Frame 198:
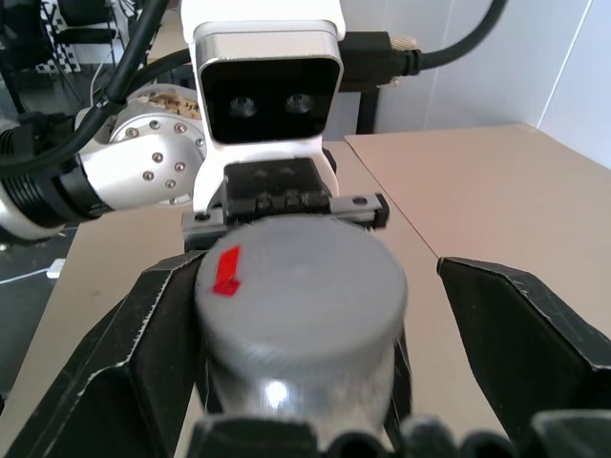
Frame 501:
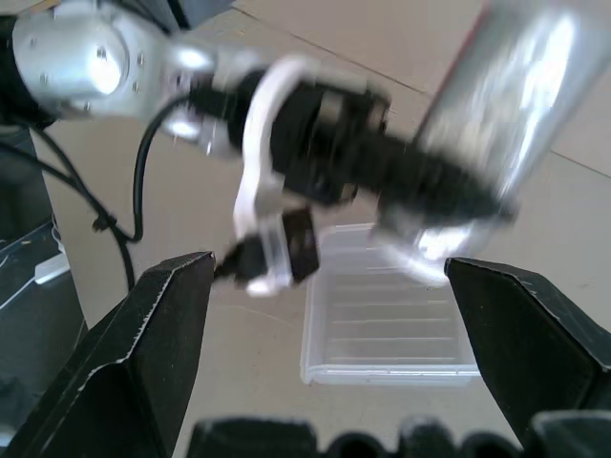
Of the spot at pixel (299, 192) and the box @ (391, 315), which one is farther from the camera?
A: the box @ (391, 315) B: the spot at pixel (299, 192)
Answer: A
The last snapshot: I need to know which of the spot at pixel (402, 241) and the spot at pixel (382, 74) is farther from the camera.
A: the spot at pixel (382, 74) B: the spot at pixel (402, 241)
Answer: A
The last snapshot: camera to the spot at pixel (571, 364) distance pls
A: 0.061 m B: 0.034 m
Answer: A
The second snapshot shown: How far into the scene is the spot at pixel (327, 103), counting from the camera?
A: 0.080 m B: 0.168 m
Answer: B
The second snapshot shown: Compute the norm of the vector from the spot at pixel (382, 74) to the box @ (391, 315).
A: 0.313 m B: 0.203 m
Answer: A
